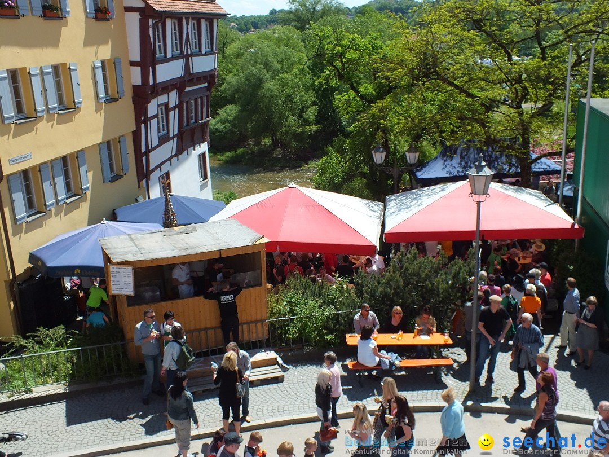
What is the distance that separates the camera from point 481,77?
60.7ft

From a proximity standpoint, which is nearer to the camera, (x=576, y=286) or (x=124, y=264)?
(x=124, y=264)

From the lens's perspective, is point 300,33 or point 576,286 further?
point 300,33

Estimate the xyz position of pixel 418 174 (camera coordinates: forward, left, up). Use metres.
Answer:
(19.61, -3.48, 1.64)

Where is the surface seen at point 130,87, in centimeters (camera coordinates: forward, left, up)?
(1833, 496, 401)

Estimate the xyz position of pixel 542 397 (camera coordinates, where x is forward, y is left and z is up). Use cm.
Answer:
(792, -293, -208)

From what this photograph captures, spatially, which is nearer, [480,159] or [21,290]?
[480,159]

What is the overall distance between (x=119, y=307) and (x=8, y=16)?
643cm

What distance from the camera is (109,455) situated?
29.0ft

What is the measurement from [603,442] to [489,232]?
6.28m

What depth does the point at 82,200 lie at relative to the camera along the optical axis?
16.0 metres

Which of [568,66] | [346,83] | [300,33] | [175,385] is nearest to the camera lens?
[175,385]

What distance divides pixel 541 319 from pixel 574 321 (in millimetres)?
1254

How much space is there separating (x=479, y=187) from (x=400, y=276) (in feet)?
8.82

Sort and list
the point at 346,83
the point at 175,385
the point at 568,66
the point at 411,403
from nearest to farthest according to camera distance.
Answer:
the point at 175,385
the point at 411,403
the point at 568,66
the point at 346,83

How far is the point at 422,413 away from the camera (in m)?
9.62

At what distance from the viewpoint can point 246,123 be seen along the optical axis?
51062mm

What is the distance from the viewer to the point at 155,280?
12.1 m

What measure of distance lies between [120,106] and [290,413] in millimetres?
11304

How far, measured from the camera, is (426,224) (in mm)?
13578

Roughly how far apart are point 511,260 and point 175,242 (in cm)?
725

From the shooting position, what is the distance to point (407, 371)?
1077 centimetres

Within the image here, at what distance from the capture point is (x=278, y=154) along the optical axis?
51719mm
